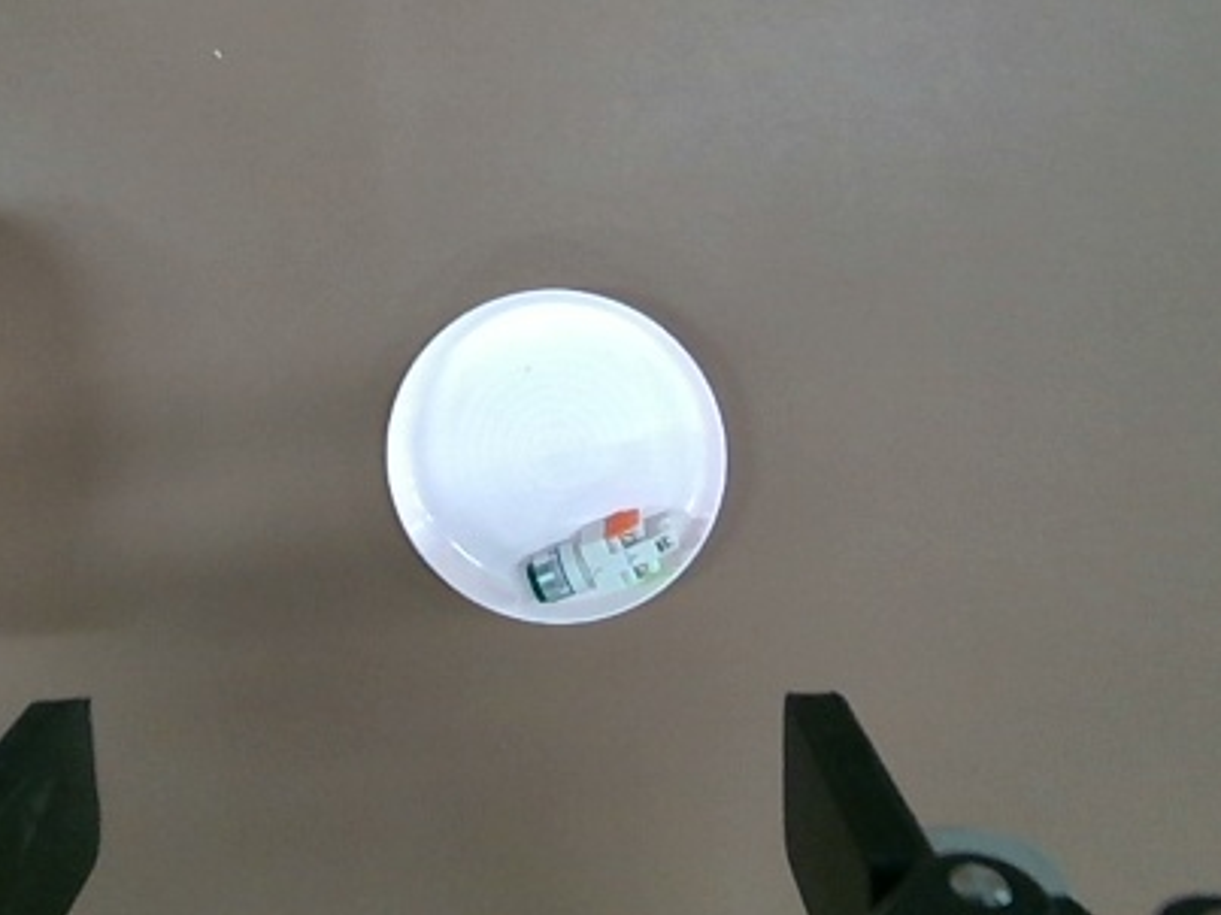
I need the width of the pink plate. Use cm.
About 18.5cm.
